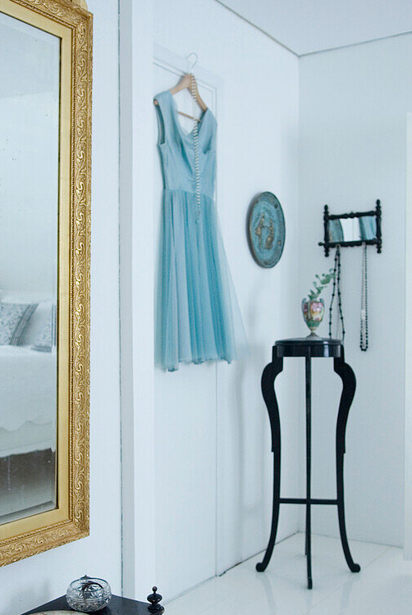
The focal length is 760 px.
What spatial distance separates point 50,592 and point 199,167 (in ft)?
6.23

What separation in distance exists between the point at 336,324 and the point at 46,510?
2.40 meters

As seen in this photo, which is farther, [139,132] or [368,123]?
[368,123]

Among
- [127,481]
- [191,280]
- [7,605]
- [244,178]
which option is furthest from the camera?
[244,178]

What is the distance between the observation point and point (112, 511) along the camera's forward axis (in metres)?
2.28

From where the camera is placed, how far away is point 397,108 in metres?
3.94

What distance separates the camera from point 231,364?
3583 millimetres

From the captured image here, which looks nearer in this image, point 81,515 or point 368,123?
point 81,515

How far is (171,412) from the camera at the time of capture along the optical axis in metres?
3.15

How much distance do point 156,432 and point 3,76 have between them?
1607 millimetres

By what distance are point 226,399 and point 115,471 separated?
1.29 m

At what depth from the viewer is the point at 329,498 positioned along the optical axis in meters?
4.12

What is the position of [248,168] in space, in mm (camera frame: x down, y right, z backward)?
(-679, 207, -3755)

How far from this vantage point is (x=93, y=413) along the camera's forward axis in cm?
221

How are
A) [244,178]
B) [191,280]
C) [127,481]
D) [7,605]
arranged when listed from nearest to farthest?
1. [7,605]
2. [127,481]
3. [191,280]
4. [244,178]

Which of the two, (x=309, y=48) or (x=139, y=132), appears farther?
(x=309, y=48)

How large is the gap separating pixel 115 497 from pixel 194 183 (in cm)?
147

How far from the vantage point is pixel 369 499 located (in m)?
3.95

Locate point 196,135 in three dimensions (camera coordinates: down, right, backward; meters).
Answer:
(-0.73, -0.04, -3.29)

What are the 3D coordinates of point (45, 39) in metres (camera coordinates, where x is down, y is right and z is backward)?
(-0.70, -0.42, -2.02)

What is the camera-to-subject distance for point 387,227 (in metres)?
3.94

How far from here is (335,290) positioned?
13.4 feet

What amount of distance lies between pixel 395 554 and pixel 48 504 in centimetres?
230
